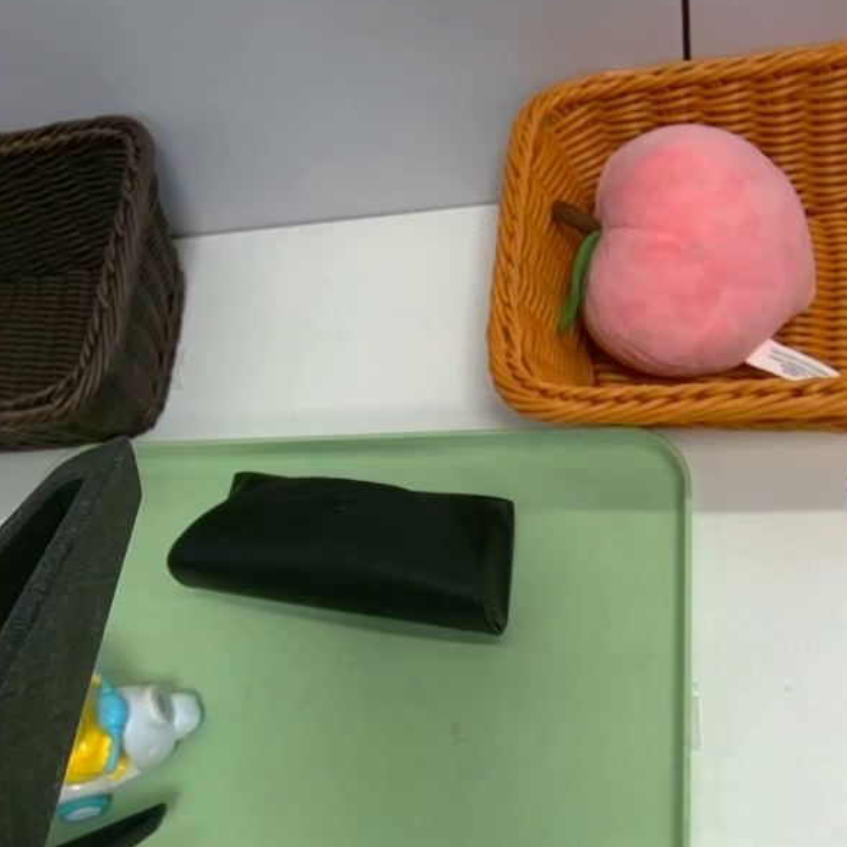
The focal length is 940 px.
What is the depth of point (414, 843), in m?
0.43
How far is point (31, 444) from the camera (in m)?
0.58
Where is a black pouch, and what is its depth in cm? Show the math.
Position in the image: (362, 548)
Edge pixels: (189, 528), (510, 567)
Apparent size = √((510 - 189)² + (567 - 528)²) = 323 px
True size ≈ 16.9 cm
Distance = focal length · true size / apparent size = 940 · 16.9 / 323 = 49.2 cm
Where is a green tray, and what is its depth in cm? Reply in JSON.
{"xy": [419, 837], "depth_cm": 43.2}
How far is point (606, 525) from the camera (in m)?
0.47
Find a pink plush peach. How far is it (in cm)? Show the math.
Position in the image: (701, 269)
Edge pixels: (598, 239), (815, 267)
Apparent size = √((815 - 598)² + (267 - 239)²) = 219 px
True size ≈ 10.3 cm
Distance = focal length · true size / apparent size = 940 · 10.3 / 219 = 44.2 cm
